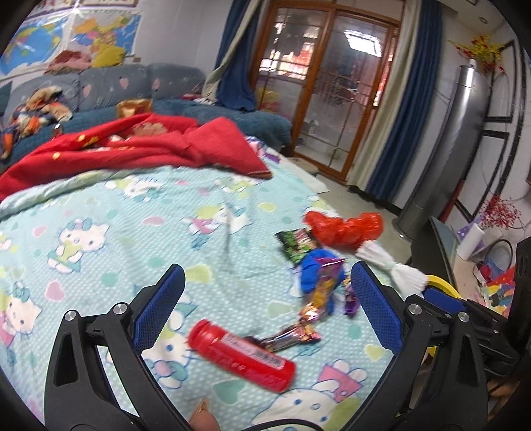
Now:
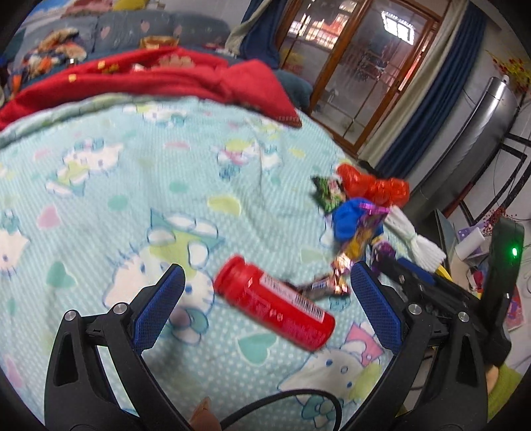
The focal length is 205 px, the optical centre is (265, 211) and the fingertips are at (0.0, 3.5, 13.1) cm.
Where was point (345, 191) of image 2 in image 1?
[315, 237]
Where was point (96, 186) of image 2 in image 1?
[90, 264]
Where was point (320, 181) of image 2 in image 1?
[285, 235]
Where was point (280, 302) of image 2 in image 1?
[240, 356]
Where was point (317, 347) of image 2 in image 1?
[281, 390]
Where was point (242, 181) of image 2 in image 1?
[211, 249]
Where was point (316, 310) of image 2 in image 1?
[276, 360]
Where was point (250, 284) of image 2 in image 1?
[213, 342]
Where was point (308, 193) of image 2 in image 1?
[277, 247]
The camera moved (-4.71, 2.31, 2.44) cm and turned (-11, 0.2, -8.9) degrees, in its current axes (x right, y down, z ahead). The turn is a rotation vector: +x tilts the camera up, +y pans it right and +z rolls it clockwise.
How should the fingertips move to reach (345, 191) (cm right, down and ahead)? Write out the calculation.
Same point in image 1: (315, 237)
Lens distortion: too large to triangulate
Estimated depth: about 29.5 cm
Right of the camera: about 12.3 cm
Down from the camera: about -3.1 cm
Offset = (right, down, depth) - fingertips = (12.3, -3.1, 29.5) - (0.0, 3.5, 13.1) = (12.3, -6.6, 16.4) cm
Would closing now pinch that exact spot? no
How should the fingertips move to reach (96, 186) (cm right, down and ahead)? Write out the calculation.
Same point in image 1: (90, 264)
Lens distortion: too large to triangulate
Estimated depth: about 15.9 cm
Right of the camera: about -17.6 cm
Down from the camera: about -2.6 cm
Offset = (right, down, depth) - fingertips = (-17.6, -2.6, 15.9) - (0.0, 3.5, 13.1) = (-17.6, -6.1, 2.8) cm
Would closing now pinch that exact spot? no
